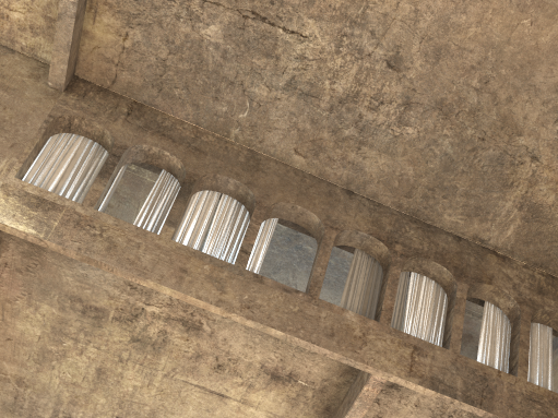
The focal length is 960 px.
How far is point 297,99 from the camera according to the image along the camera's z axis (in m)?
11.8

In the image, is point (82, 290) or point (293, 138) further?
point (293, 138)

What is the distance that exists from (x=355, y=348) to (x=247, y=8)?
3919 mm

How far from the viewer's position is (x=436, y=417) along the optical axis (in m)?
11.4

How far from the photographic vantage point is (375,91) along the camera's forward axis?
11.5m

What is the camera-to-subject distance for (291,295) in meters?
10.7

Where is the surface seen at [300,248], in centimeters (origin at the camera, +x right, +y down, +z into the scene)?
(35, 63, 1584)

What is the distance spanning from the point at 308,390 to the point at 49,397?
360 centimetres

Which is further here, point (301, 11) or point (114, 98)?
point (114, 98)

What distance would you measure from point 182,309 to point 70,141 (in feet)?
7.96

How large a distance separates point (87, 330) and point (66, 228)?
1827 mm

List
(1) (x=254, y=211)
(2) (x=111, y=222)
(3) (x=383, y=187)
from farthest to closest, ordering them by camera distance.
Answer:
(3) (x=383, y=187) > (1) (x=254, y=211) > (2) (x=111, y=222)

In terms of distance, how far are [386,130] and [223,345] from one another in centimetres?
319

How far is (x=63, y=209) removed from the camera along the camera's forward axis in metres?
10.5

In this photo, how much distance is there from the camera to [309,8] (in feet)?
36.5

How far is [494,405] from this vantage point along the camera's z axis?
10400mm

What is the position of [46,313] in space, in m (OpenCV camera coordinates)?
(-2.79, 1.25, 11.67)

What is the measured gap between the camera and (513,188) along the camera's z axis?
38.9 ft

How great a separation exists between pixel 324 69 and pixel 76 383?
4.99 m

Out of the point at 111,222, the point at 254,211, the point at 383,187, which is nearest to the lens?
the point at 111,222

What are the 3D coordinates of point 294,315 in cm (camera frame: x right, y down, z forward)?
(16, 115, 1045)

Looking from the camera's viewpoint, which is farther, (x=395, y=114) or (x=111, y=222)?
(x=395, y=114)

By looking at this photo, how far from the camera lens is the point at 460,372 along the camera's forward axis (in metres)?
10.6
